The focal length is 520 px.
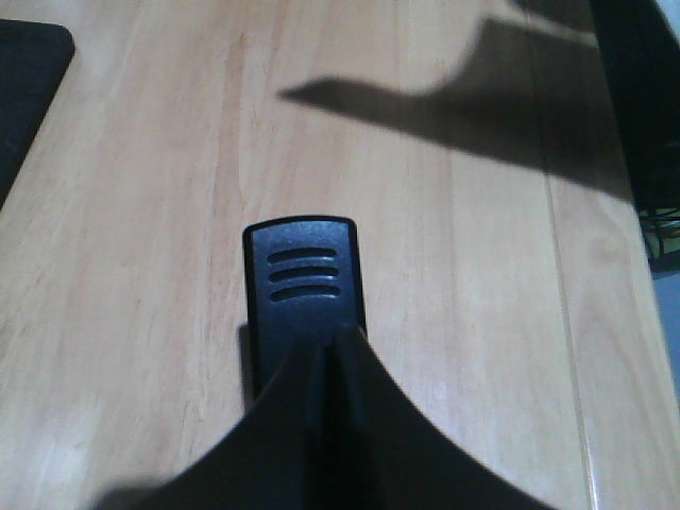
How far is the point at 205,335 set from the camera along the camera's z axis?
8.43 inches

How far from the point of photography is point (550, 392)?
0.20 meters

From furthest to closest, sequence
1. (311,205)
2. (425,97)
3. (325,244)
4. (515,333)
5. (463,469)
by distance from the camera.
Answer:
(425,97), (311,205), (515,333), (325,244), (463,469)

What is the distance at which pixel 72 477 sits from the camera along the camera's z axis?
7.48 inches

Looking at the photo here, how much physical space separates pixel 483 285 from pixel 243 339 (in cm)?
10.4

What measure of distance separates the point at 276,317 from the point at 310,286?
0.01m

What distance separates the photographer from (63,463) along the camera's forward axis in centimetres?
19.2

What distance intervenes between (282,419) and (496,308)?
162 mm

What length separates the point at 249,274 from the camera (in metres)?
0.13

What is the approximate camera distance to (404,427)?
0.08 meters

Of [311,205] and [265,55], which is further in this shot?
[265,55]

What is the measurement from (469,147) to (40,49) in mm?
221

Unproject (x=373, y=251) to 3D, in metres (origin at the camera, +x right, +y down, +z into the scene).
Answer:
(0.022, 0.009, 0.232)

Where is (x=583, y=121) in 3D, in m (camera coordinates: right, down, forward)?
(0.132, -0.056, 0.268)

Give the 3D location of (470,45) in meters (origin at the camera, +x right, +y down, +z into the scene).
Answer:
(0.082, -0.105, 0.295)

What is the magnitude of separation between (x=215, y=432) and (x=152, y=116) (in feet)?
0.52

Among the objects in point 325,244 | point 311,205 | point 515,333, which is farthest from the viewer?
point 311,205

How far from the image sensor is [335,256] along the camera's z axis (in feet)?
0.42

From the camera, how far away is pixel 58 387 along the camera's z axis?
0.21 m

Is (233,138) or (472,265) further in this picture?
(233,138)

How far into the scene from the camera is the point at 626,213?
24.2 cm
